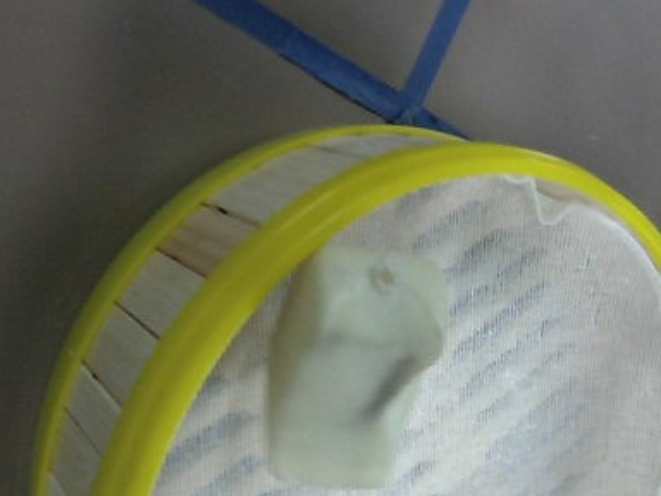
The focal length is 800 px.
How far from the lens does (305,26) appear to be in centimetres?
24.5

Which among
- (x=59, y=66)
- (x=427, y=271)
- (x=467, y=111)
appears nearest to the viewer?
(x=59, y=66)

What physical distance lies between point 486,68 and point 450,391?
115 millimetres

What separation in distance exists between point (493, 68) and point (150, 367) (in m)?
0.17

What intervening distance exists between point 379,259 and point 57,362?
0.10 metres

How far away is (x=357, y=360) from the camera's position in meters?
0.23

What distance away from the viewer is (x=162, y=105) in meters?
0.23

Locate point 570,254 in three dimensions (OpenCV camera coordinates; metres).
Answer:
(0.078, 0.002, 0.257)

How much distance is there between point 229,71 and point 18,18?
0.195ft

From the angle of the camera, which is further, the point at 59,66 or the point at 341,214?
the point at 59,66

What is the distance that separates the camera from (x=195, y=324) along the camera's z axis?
17.2 cm

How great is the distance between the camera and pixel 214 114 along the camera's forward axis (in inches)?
9.26

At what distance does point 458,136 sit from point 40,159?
0.13 m

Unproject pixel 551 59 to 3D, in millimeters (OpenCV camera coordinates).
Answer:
(83, -71, 299)

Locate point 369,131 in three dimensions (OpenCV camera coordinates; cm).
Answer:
(1.2, -3.7, 25.3)

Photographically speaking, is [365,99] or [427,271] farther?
[365,99]

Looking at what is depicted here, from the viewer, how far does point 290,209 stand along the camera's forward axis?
0.18 metres

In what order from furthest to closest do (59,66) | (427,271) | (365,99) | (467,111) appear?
(467,111) → (365,99) → (427,271) → (59,66)

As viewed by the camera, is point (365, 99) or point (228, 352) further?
point (365, 99)

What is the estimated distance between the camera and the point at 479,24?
10.98 inches

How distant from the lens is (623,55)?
1.046 ft

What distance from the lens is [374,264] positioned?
8.87 inches

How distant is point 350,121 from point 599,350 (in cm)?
11.8
